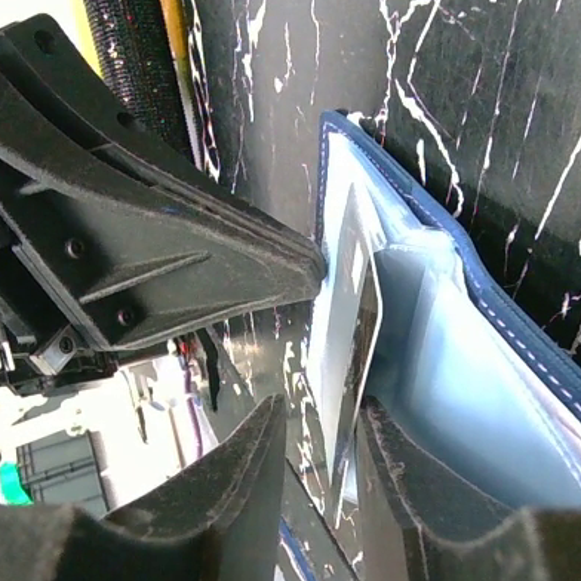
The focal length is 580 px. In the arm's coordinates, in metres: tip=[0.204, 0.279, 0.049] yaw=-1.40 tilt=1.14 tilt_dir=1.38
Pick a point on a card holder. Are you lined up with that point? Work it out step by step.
Card holder: pixel (504, 383)
Where the gripper would land if lowered vertically: (439, 371)
Offset right in the image: about 0.043 m
Offset up in the image: about 0.029 m, after correcting for the viewing angle (in raw pixels, the point is below the landing spot)
Image right, in the arm's axes = (cos(yaw), sin(yaw)) = (cos(-1.40), sin(-1.40)) = (0.170, -0.985)
Image up, in the arm's axes = (-sin(yaw), cos(yaw)) = (0.985, 0.170)
Move = offset right * image right + offset up * image up = 0.043 * (0.170, -0.985) + 0.029 * (0.985, 0.170) = (0.036, -0.037) m
Goal = tip + move = (0.204, 0.279) + (0.036, -0.037) = (0.240, 0.242) m
Length of the move = sqrt(0.036^2 + (-0.037)^2) = 0.052 m
Lined up (within 0.02 m)? 0.052 >= 0.02, so no
